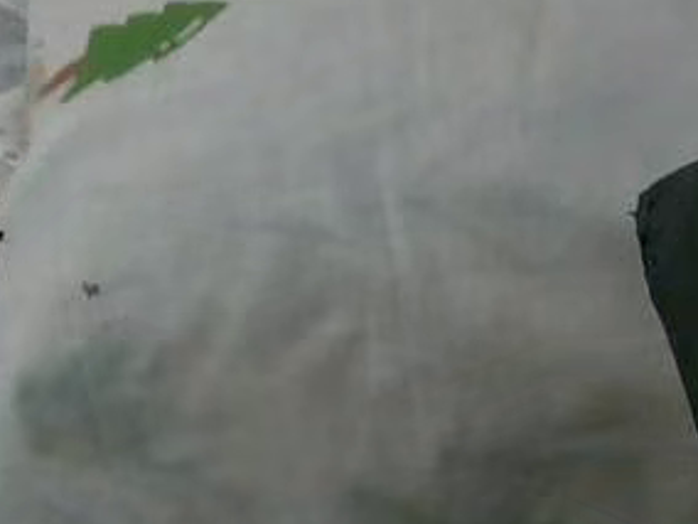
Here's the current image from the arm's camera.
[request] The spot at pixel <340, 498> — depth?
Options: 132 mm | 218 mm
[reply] 218 mm
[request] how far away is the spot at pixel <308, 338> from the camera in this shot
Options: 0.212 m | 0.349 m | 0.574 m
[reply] 0.212 m
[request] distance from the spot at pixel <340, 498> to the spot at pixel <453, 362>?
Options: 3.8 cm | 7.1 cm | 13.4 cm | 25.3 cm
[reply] 3.8 cm
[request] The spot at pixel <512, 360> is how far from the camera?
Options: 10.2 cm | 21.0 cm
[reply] 21.0 cm
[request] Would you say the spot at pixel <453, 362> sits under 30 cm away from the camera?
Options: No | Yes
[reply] Yes
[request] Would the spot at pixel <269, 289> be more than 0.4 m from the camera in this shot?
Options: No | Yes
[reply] No
